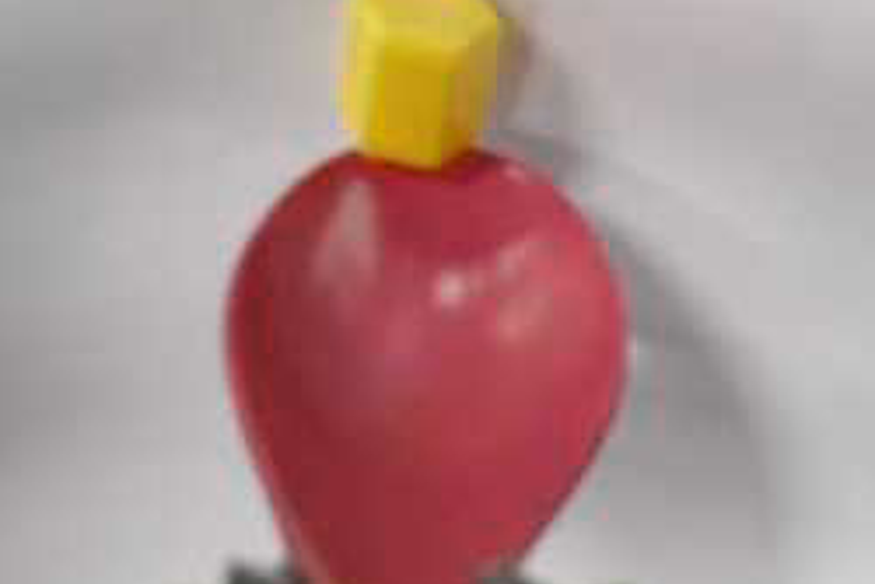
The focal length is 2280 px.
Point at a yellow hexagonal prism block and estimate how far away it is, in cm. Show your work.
Pixel: (421, 22)
Edges: (346, 61), (496, 74)
Apparent size = √((496 − 346)² + (74 − 61)²) = 151 px
Physical size ≈ 1.4 cm
Depth = focal length × physical size / apparent size = 2280 × 1.4 / 151 = 21.1 cm
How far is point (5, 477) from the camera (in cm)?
24.7
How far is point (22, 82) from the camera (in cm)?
23.1
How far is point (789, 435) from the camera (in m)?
0.241
